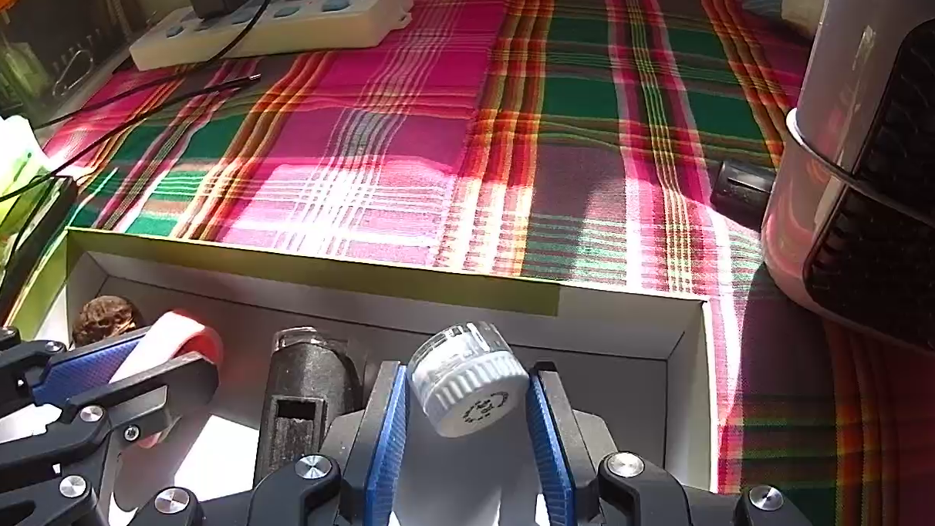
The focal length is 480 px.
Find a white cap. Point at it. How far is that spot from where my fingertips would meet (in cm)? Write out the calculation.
Where the fingertips would meet: pixel (466, 387), depth ≈ 12.9 cm
White cap: pixel (467, 378), depth ≈ 10.8 cm
Ahead = object depth - fingertip depth = 10.8 - 12.9 = -2.1 cm
Right of the fingertips ≈ 0.0 cm
Down from the fingertips ≈ -0.8 cm
Straight-line distance = sqrt(ahead^2 + right^2 + down^2) = sqrt((-2.1)^2 + 0.0^2 + (-0.8)^2) = 2.2 cm
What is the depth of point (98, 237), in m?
0.15
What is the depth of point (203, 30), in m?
0.30
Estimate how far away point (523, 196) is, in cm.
18.2
